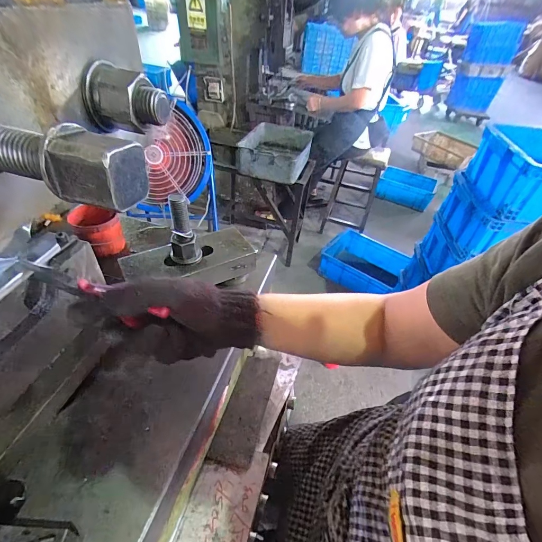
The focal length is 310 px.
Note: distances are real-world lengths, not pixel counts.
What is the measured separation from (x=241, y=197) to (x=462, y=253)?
5.027 ft

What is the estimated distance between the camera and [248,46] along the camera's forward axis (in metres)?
1.801

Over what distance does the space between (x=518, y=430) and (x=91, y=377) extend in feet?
1.422

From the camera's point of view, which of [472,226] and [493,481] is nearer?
[493,481]

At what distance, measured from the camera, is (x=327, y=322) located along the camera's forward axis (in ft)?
1.123

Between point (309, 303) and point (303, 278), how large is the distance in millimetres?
1575

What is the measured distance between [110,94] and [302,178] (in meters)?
1.515

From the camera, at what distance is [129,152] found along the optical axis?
0.150 metres

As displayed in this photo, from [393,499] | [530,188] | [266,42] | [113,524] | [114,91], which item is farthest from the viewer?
[266,42]

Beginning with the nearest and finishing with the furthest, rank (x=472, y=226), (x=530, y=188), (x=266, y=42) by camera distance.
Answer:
1. (x=530, y=188)
2. (x=472, y=226)
3. (x=266, y=42)

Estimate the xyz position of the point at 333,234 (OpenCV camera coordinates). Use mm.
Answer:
(462, -264, 2309)

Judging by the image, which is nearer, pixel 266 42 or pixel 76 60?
pixel 76 60

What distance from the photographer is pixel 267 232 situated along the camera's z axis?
2.264 meters

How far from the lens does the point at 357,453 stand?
0.380 meters

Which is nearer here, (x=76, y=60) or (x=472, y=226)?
(x=76, y=60)

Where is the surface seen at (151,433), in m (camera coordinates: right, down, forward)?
(-0.143, 0.194, 0.352)

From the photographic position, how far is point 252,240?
2.195 metres

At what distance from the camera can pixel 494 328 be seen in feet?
0.733

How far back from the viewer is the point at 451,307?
10.40 inches

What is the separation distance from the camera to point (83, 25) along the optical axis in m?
0.216

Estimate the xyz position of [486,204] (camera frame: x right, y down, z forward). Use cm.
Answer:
(70.3, -21.4, 103.2)

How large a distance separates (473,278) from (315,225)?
218.0 centimetres

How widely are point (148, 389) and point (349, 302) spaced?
0.277 m
